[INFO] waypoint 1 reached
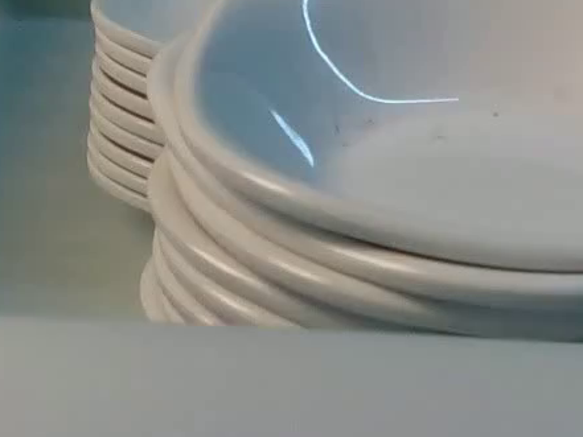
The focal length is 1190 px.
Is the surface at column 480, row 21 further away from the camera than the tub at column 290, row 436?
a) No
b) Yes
b
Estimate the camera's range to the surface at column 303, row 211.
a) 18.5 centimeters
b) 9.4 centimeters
a
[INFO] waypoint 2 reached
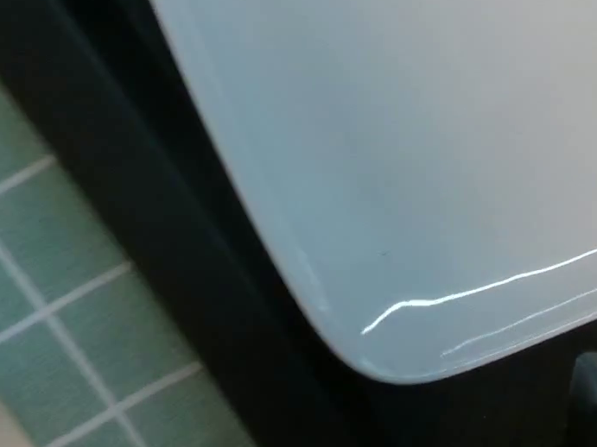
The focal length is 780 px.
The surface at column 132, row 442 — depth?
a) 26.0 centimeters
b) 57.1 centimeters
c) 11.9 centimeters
a
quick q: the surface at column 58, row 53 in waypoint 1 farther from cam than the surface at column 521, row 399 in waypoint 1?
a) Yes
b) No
a
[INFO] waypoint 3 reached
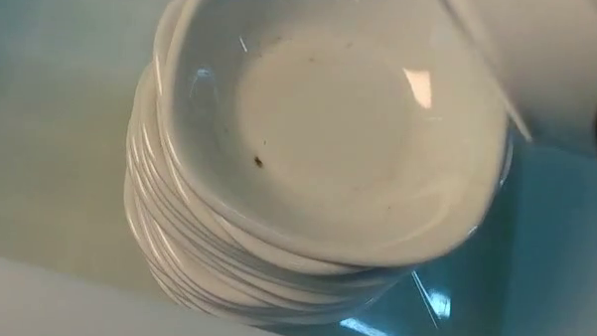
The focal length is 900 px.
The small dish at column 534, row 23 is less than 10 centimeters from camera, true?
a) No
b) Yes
a
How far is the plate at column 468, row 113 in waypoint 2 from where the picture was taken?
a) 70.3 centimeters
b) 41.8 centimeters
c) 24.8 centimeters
c
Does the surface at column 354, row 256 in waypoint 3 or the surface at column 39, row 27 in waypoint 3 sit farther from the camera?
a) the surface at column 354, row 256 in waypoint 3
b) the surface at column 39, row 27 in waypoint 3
b
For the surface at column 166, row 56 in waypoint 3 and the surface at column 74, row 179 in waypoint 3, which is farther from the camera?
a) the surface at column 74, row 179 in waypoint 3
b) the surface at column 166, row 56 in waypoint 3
a
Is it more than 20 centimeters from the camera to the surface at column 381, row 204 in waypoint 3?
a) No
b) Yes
b
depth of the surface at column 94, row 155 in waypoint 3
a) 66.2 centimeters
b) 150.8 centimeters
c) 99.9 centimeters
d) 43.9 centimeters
d
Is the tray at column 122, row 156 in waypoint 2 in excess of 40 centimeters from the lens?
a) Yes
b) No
b
